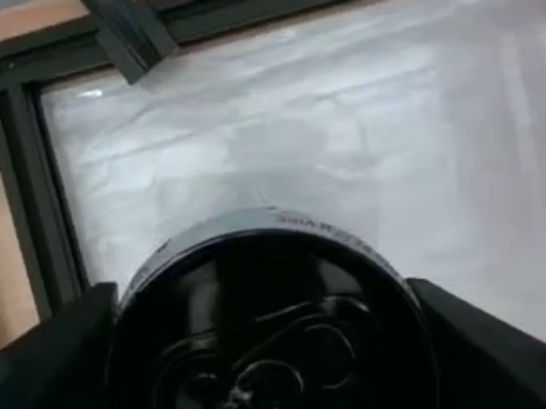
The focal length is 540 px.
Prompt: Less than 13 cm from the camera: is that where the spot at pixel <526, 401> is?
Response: yep

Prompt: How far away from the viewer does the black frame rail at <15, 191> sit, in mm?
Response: about 223 mm

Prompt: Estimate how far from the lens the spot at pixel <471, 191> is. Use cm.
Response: about 24.0 cm

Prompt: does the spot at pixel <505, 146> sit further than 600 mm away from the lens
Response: nope

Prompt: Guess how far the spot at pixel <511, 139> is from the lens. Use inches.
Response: about 9.3 in

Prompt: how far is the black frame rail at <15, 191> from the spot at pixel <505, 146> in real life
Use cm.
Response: about 20.8 cm

